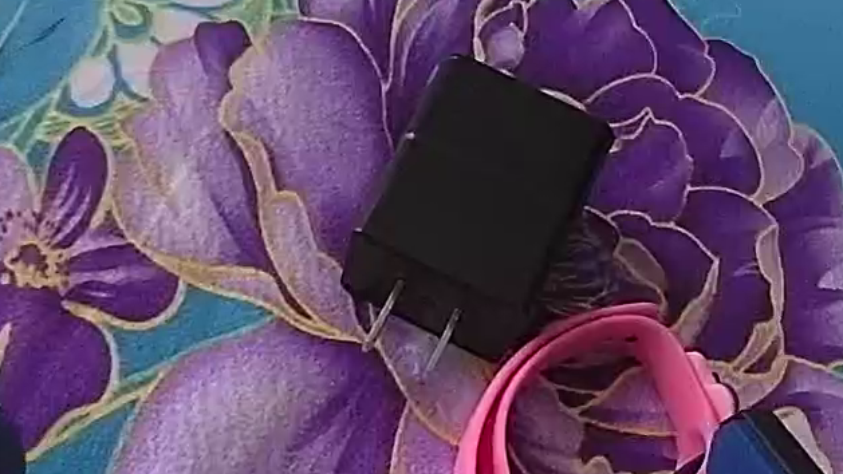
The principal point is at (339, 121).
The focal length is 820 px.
> Determine the vector, in mm, from the camera's origin to the pink watch, with components along x forward, y left, z up.
154, -67, -46
> Tell me the x, y and z of the black charger as seen from the camera, in mm, with x forward, y left, z up.
162, -26, -1
